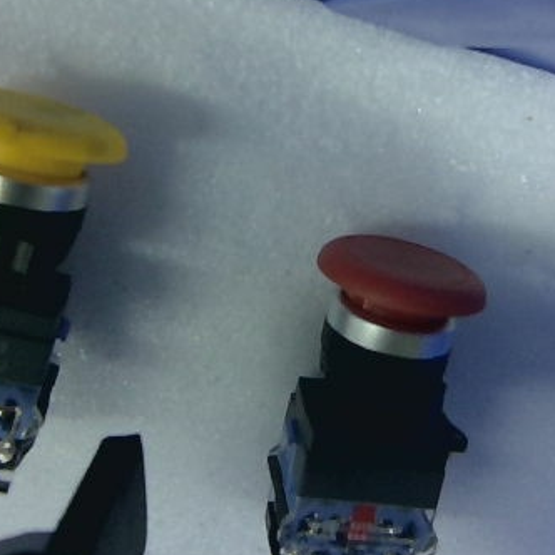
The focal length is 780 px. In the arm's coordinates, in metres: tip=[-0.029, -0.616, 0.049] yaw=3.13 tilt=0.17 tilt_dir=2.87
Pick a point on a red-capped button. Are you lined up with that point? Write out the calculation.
Red-capped button: at (402, 285)
Where the gripper would land: (352, 440)
Error right in the picture ≈ 0.012 m
Error up in the picture ≈ 0.032 m
Picture right, in the arm's axes = (cos(yaw), sin(yaw)) = (cos(3.13), sin(3.13)) = (-1.000, 0.012)
Picture up, in the arm's axes = (-sin(yaw), cos(yaw)) = (-0.012, -1.000)
Move = error right × picture right + error up × picture up = 0.012 × (-1.000, 0.012) + 0.032 × (-0.012, -1.000) = (-0.012, -0.032) m
Target = tip + move = (-0.029, -0.616) + (-0.012, -0.032) = (-0.041, -0.648) m
Length of the move = √((-0.012)² + (-0.032)²) = 0.034 m
Lined up (within 0.02 m)? 0.034 ≥ 0.02, so no
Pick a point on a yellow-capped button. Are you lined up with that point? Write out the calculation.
Yellow-capped button: at (22, 134)
Where the gripper would land: (352, 440)
Error right in the picture ≈ -0.064 m
Error up in the picture ≈ 0.068 m
Picture right, in the arm's axes = (cos(yaw), sin(yaw)) = (cos(3.13), sin(3.13)) = (-1.000, 0.012)
Picture up, in the arm's axes = (-sin(yaw), cos(yaw)) = (-0.012, -1.000)
Move = error right × picture right + error up × picture up = -0.064 × (-1.000, 0.012) + 0.068 × (-0.012, -1.000) = (0.063, -0.069) m
Target = tip + move = (-0.029, -0.616) + (0.063, -0.069) = (0.034, -0.685) m
Length of the move = √(0.063² + (-0.069)²) = 0.093 m
Lined up (within 0.02 m)? 0.093 ≥ 0.02, so no
